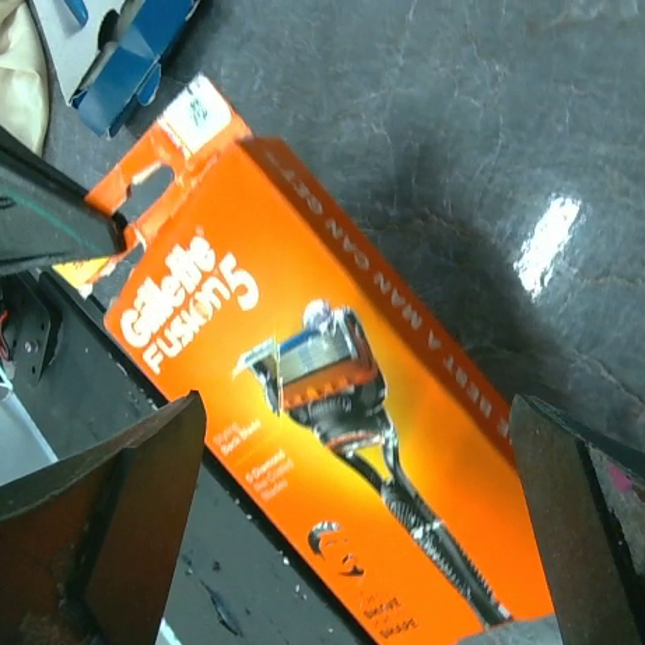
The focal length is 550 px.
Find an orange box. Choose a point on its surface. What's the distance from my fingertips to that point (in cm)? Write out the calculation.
Where the fingertips would meet: pixel (357, 410), depth ≈ 14.9 cm
Orange box: pixel (356, 423), depth ≈ 18.1 cm
Forward = object depth − fingertip depth = 18.1 − 14.9 = 3.2 cm
Right of the fingertips ≈ -0.1 cm
Down from the fingertips ≈ 0.9 cm
Distance = √(forward² + right² + down²) = √(3.2² + (-0.1)² + 0.9²) = 3.3 cm
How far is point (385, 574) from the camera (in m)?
0.20
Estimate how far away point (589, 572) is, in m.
0.10
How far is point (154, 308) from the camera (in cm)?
19.5
